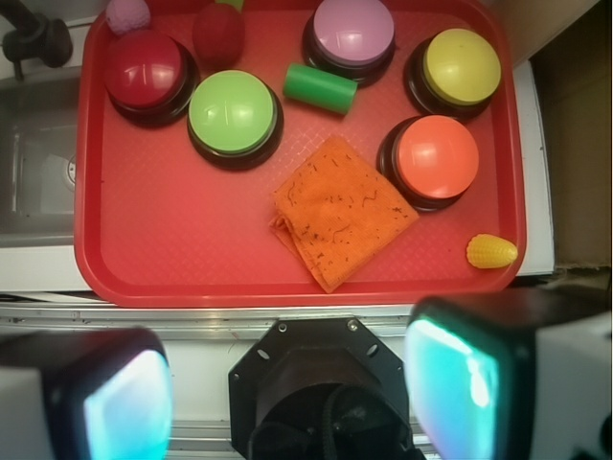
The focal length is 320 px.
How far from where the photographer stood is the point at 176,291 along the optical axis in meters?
0.28

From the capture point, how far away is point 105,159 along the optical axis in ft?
0.94

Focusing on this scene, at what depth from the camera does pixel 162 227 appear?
0.936 feet

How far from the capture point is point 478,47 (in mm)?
265

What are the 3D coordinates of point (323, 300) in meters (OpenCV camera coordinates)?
(0.028, 0.057, 0.274)

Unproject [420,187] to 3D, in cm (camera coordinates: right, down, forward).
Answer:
(10.8, -3.9, 26.2)

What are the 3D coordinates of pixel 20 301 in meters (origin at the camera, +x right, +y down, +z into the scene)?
(-0.258, 0.064, 0.280)

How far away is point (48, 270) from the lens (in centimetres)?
28.2

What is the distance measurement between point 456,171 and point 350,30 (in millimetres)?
150

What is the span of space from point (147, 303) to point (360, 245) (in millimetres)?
191

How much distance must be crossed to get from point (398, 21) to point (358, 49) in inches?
3.11

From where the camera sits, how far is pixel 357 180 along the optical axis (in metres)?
0.28

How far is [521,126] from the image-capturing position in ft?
1.01

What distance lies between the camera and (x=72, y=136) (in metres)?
0.29

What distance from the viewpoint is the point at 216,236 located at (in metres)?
0.29

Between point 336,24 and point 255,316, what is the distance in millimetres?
263

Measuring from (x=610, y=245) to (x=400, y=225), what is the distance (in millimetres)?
199

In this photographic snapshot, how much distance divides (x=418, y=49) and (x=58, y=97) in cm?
34.6
